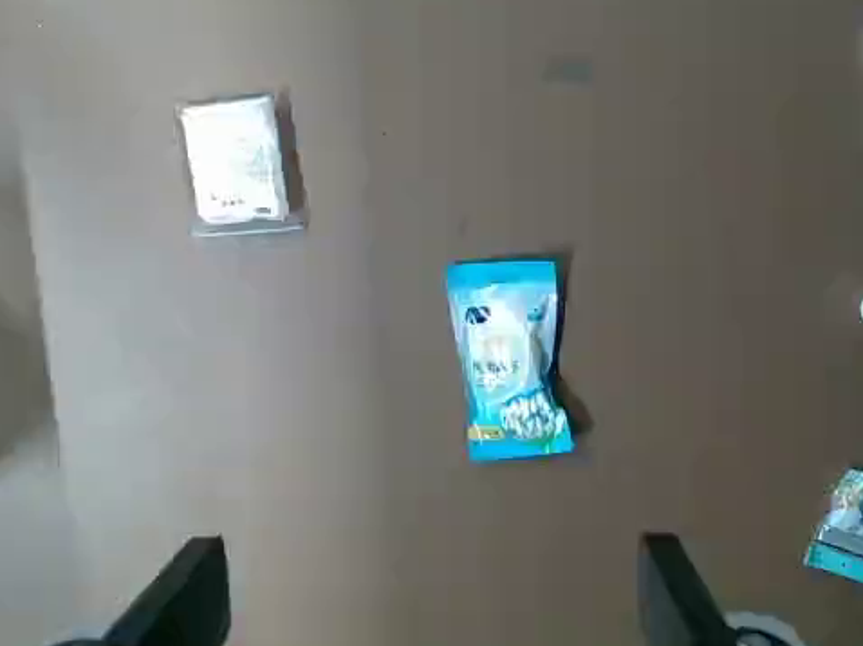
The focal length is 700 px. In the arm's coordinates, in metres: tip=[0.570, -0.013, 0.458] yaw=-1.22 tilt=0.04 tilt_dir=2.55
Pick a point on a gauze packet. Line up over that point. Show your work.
Gauze packet: at (502, 302)
Spot straight below the gripper: (488, 288)
Error right in the image ≈ 0.012 m
Error up in the image ≈ -0.012 m
Image right, in the arm's axes = (cos(yaw), sin(yaw)) = (cos(-1.22), sin(-1.22)) = (0.344, -0.939)
Image up, in the arm's axes = (-sin(yaw), cos(yaw)) = (0.939, 0.344)
Move = error right × image right + error up × image up = 0.012 × (0.344, -0.939) + (-0.012) × (0.939, 0.344) = (-0.007, -0.015) m
New position = tip + move = (0.570, -0.013) + (-0.007, -0.015) = (0.563, -0.028) m
Distance to move = √((-0.007)² + (-0.015)²) = 0.017 m
Lined up to begin with (within 0.02 m)? 0.017 < 0.02, so yes
